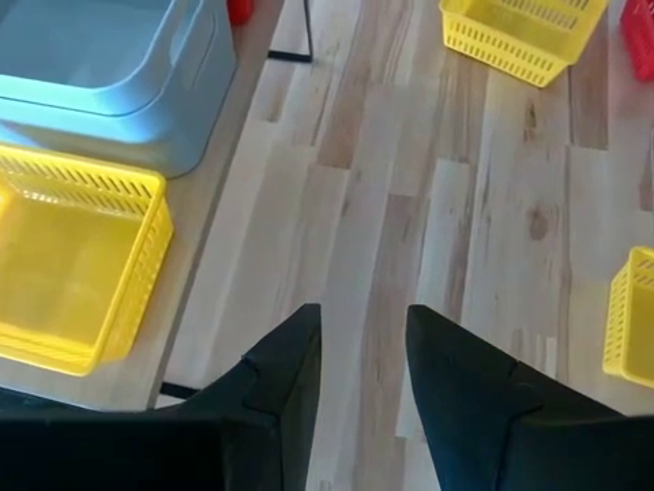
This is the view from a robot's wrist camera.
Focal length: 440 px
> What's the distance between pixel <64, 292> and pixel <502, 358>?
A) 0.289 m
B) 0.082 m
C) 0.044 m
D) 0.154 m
A
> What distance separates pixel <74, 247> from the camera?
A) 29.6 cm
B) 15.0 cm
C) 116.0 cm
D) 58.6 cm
A
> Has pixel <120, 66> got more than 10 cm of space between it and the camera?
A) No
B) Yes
B
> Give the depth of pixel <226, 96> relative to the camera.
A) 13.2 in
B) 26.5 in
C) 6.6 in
A
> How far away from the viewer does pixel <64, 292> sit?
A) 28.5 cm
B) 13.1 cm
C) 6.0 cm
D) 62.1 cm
A
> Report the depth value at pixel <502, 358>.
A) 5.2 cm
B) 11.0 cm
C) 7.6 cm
C
